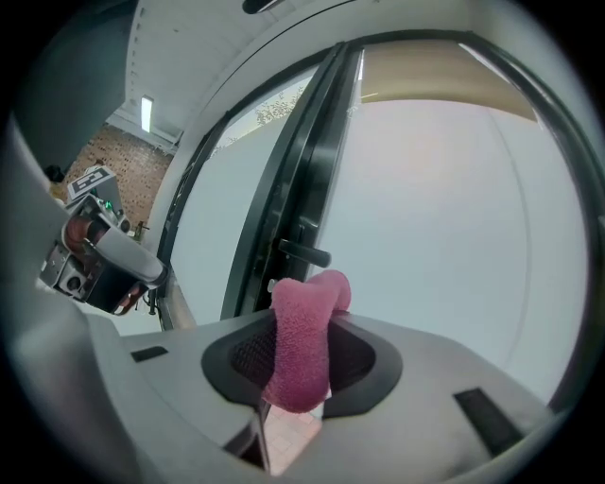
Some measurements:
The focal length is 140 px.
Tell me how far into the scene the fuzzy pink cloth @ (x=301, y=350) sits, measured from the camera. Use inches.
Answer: 3.3 inches
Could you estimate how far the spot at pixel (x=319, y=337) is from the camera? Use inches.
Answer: 3.5 inches
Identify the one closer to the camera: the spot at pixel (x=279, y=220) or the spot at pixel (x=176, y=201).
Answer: the spot at pixel (x=279, y=220)
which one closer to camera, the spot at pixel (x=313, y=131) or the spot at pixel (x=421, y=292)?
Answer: the spot at pixel (x=421, y=292)
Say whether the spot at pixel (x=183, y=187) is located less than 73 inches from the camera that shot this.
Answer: yes
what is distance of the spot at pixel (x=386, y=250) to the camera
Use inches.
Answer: 7.5 inches
